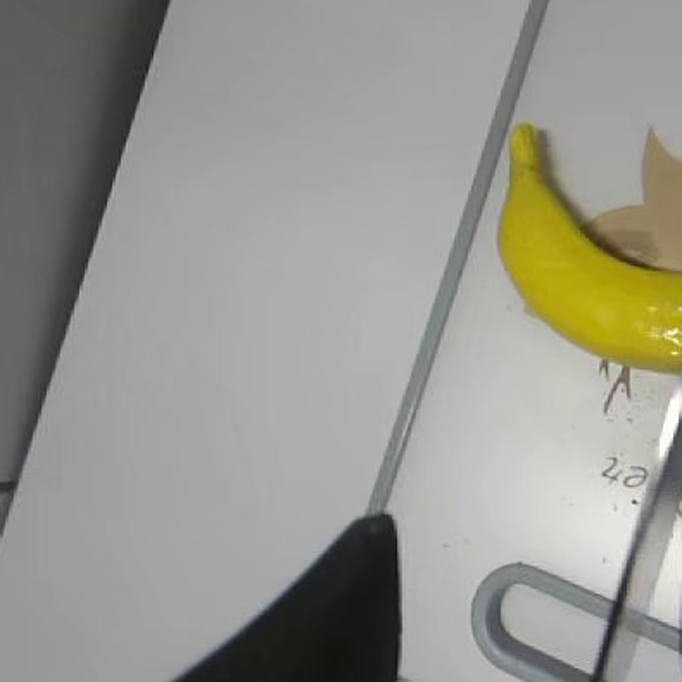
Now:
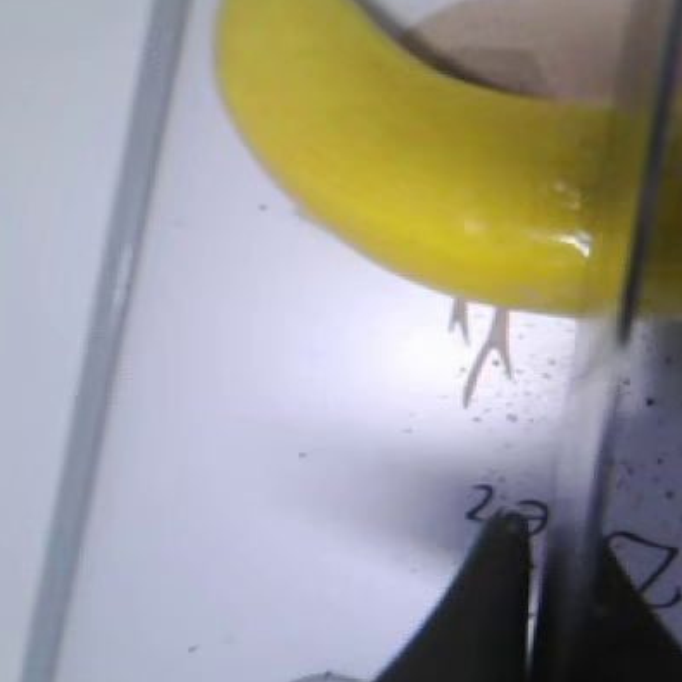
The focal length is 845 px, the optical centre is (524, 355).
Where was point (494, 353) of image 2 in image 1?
[622, 385]
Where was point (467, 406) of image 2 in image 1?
[605, 413]
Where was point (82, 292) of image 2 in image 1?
[409, 349]
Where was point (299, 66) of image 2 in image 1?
[537, 239]
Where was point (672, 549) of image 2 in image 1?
out of view
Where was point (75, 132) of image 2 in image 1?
[415, 267]
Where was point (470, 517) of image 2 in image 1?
[604, 474]
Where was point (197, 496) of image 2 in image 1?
[459, 458]
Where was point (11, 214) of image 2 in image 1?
[377, 308]
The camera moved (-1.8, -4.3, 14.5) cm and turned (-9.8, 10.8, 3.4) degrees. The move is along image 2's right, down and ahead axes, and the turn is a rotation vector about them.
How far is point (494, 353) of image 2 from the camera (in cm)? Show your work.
Same point in image 1: (622, 385)
Lens distortion: small
Corrected for the turn = (622, 385) rotated by (9.8, -10.8, -3.4) degrees = (459, 238)
Disparity in y = 238 - 353 = -115 px
Pixels from centre = 238 - 355 = -117 px
Depth = (focal length * move down - pixels from centre * move ahead) / disparity = (845 * (-4.3) - (-117) * 14.5) / (-115) = (-3633.5 - (-1696.5)) / (-115) = -1937 / (-115) = 16.8 cm
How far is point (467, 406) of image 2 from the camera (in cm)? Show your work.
Same point in image 1: (605, 413)
Lens distortion: small
Corrected for the turn = (605, 413) rotated by (9.8, -10.8, -3.4) degrees = (444, 268)
Disparity in y = 268 - 406 = -138 px
Pixels from centre = 268 - 355 = -87 px
Depth = (focal length * move down - pixels from centre * move ahead) / disparity = (845 * (-4.3) - (-87) * 14.5) / (-138) = (-3633.5 - (-1261.5)) / (-138) = -2372 / (-138) = 17.2 cm
